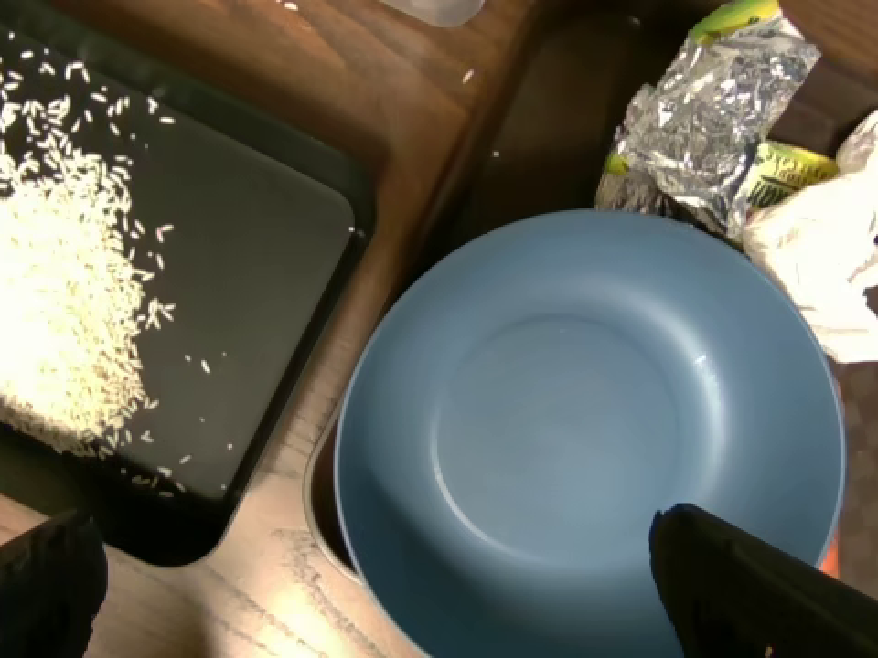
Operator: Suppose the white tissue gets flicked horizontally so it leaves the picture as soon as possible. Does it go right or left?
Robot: right
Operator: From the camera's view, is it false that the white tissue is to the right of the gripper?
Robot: no
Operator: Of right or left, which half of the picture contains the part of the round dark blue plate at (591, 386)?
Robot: right
